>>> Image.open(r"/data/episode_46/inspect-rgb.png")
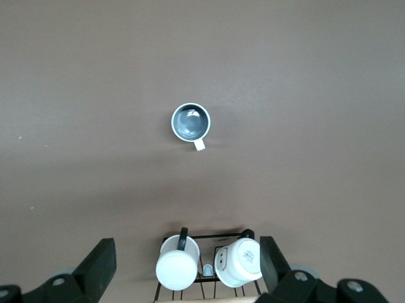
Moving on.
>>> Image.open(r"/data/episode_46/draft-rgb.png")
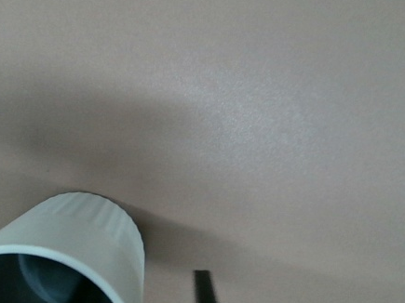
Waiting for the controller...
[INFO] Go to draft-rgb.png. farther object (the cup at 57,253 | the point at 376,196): point at 376,196
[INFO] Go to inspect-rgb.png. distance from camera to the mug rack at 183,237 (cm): 54.1
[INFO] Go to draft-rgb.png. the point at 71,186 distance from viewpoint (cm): 20.2
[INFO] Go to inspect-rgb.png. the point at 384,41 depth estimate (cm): 59.6
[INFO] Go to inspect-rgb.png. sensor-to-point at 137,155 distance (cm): 62.8
